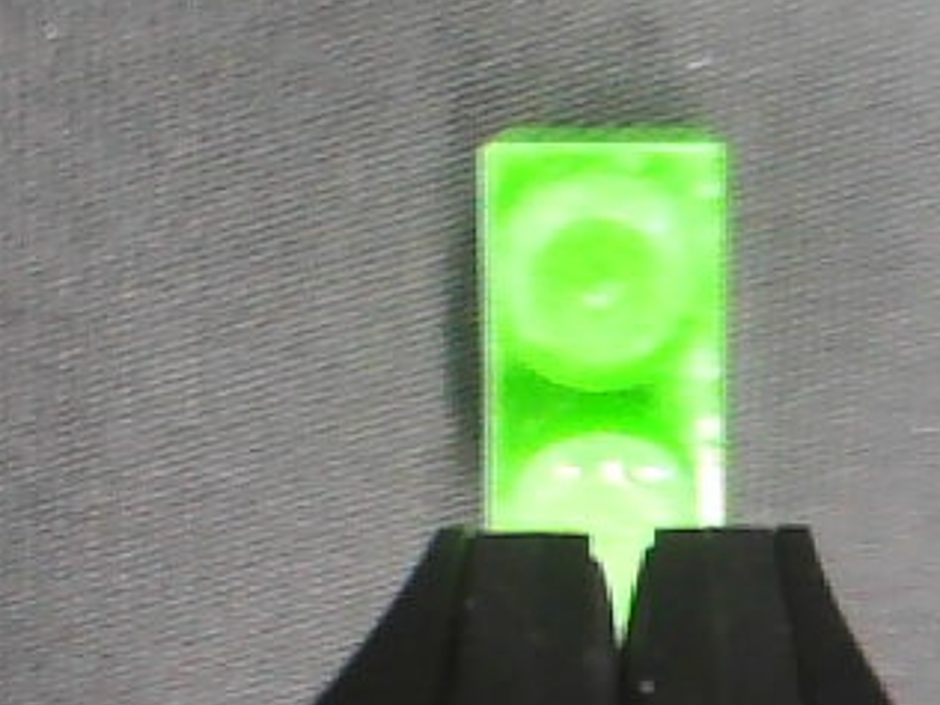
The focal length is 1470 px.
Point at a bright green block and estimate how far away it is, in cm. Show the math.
Pixel: (602, 224)
Edge pixels: (486, 379), (724, 379)
Size in the image = 724 - 486 = 238 px
Physical size ≈ 3.0 cm
Depth = focal length * physical size / size in the image = 1470 * 3.0 / 238 = 18.5 cm
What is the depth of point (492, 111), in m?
0.21
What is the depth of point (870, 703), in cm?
8.9
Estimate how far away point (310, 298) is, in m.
0.21
